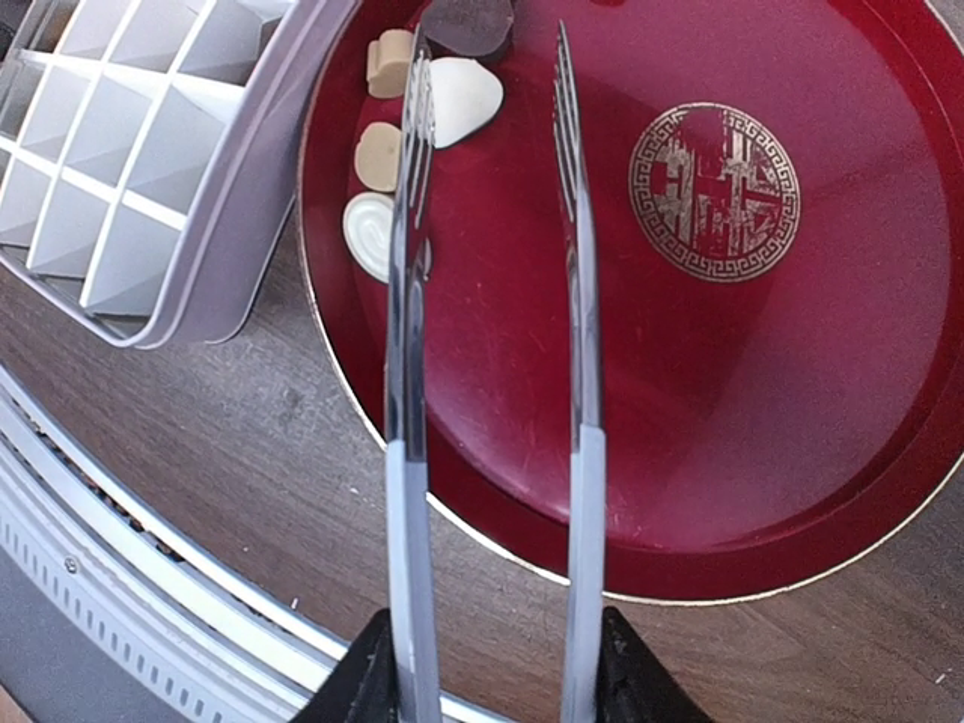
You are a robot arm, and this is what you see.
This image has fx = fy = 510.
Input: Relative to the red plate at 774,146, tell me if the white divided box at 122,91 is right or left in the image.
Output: left
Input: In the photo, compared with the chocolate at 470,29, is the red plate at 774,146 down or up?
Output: down
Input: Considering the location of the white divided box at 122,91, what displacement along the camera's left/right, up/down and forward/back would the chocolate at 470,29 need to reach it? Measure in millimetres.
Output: left 148; down 6; back 2
